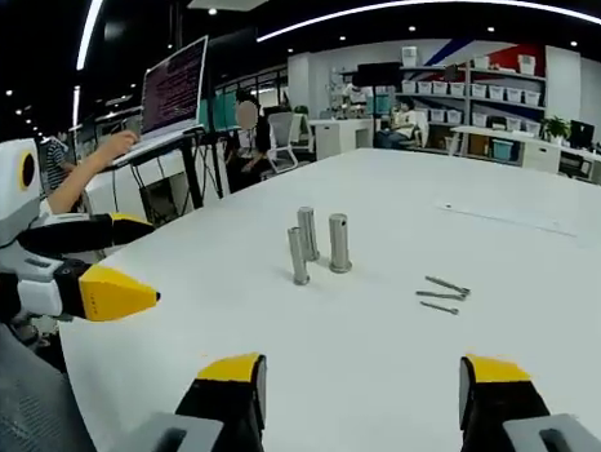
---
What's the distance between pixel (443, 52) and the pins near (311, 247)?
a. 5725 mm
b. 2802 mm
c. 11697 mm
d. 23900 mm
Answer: a. 5725 mm
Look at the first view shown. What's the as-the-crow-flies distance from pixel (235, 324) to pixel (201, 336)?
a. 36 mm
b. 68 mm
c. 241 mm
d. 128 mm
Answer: a. 36 mm
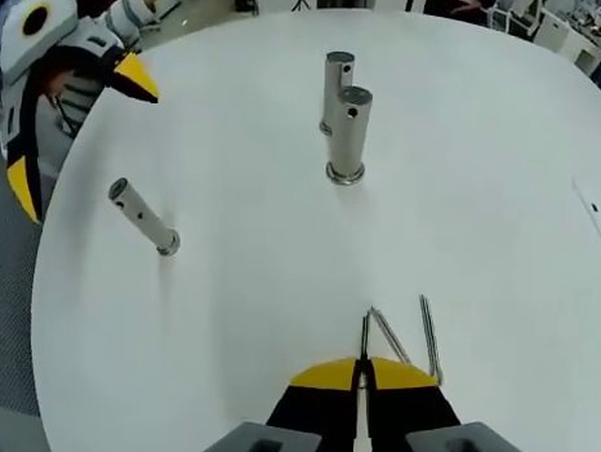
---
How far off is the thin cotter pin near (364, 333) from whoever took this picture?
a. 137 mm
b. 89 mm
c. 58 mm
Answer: a. 137 mm
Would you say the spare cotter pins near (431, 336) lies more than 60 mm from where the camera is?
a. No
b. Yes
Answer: b. Yes
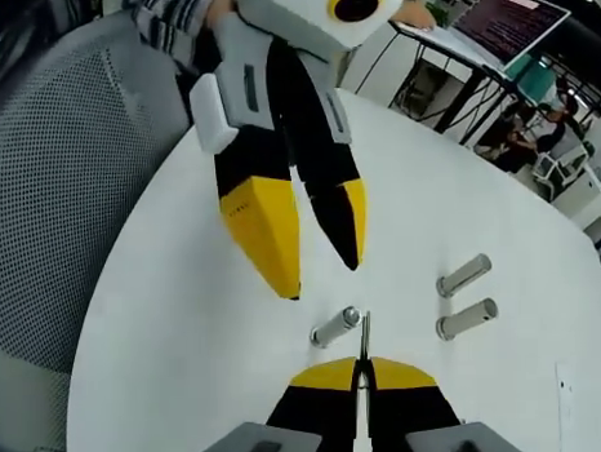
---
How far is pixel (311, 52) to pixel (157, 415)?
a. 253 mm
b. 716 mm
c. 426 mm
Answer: a. 253 mm
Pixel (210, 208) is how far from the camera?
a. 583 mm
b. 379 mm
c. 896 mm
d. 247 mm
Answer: d. 247 mm
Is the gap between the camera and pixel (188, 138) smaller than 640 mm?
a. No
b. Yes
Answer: b. Yes
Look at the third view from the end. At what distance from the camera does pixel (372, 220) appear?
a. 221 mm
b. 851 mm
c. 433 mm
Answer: c. 433 mm
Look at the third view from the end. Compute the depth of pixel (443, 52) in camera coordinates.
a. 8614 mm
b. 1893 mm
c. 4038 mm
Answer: c. 4038 mm
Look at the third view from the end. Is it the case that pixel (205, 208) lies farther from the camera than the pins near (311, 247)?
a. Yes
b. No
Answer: a. Yes
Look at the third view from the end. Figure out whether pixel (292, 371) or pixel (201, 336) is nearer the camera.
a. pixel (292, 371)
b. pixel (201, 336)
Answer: a. pixel (292, 371)
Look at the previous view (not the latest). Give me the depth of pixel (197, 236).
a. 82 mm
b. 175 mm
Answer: b. 175 mm
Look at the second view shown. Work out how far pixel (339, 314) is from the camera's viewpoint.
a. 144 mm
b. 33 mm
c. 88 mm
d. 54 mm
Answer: a. 144 mm
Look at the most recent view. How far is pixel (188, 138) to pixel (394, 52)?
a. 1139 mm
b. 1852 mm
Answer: b. 1852 mm
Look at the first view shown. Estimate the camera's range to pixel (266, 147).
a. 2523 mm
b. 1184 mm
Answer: a. 2523 mm
